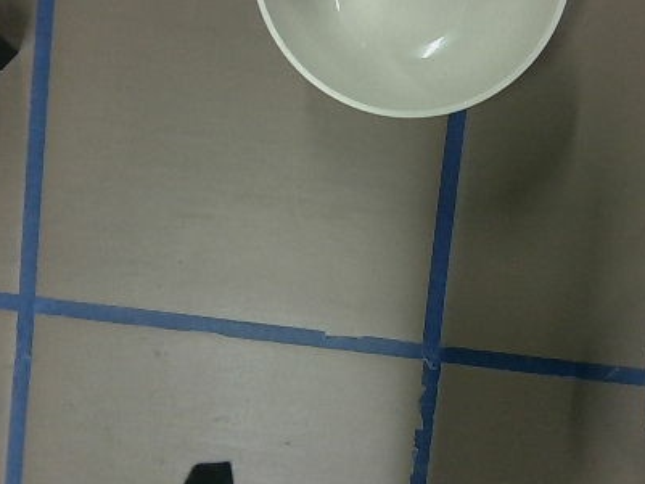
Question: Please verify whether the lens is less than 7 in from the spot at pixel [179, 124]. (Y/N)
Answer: N

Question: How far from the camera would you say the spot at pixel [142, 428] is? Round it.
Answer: roughly 46 cm

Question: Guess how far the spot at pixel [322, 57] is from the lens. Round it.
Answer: roughly 38 cm

